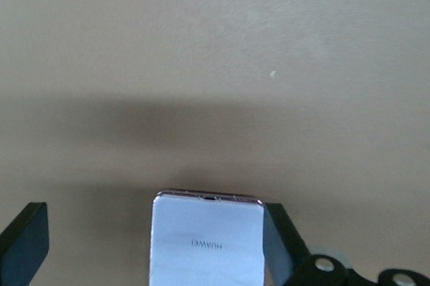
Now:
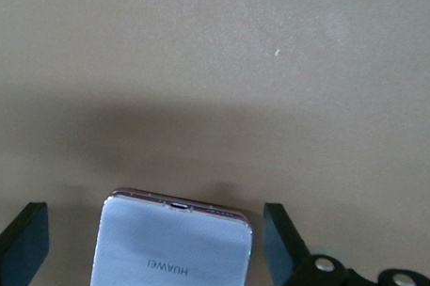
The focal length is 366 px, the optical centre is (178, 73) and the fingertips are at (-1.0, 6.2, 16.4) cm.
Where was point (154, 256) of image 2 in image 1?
[195, 237]
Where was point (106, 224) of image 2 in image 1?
[157, 217]
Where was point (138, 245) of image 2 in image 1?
[183, 230]
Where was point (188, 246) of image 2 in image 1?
[220, 227]
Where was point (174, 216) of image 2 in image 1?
[207, 206]
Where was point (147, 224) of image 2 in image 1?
[187, 214]
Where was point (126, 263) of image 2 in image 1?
[175, 244]
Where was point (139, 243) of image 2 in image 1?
[183, 228]
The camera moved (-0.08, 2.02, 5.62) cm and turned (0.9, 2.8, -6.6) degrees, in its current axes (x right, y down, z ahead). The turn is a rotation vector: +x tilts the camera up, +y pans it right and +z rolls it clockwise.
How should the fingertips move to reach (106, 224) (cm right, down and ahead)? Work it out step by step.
In image 1: (157, 217)
Lens distortion: small
With the camera's turn undone = (157, 217) rotated by (-0.9, -2.8, 6.6) degrees = (122, 220)
Shift in x = 122 - 106 = 16 px
Pixels from centre = 122 - 178 = -56 px
Depth = (focal length * move right - pixels from centre * move ahead) / shift = (366 * (-0.08) - (-56) * 5.62) / 16 = (-29.28 - (-314.72)) / 16 = 285.44 / 16 = 17.8 cm
Right of the camera = (x - centre x) * depth / focal length = (106 - 178) * 17.8 / 366 = -3.5 cm
Down from the camera = (y - centre y) * depth / focal length = (224 - 73) * 17.8 / 366 = 7.3 cm
Offset = (right, down, depth) - fingertips = (-3.5, 7.3, 17.8) - (-1.0, 6.2, 16.4) = (-2.5, 1.1, 1.4) cm
Is that point where the fingertips would close? maybe
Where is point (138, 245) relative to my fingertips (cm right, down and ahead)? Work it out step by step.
In image 1: (183, 230)
Lens distortion: small
With the camera's turn undone = (183, 230) rotated by (-0.9, -2.8, 6.6) degrees = (147, 236)
Shift in x = 147 - 138 = 9 px, too small to triangulate
Depth by eye: about 17.3 cm
Right of the camera = (x - centre x) * depth / focal length = (138 - 178) * 17.3 / 366 = -1.9 cm
Down from the camera = (y - centre y) * depth / focal length = (245 - 73) * 17.3 / 366 = 8.1 cm
Offset = (right, down, depth) - fingertips = (-1.9, 8.1, 17.3) - (-1.0, 6.2, 16.4) = (-0.9, 1.9, 0.9) cm
Is that point where the fingertips would close? no
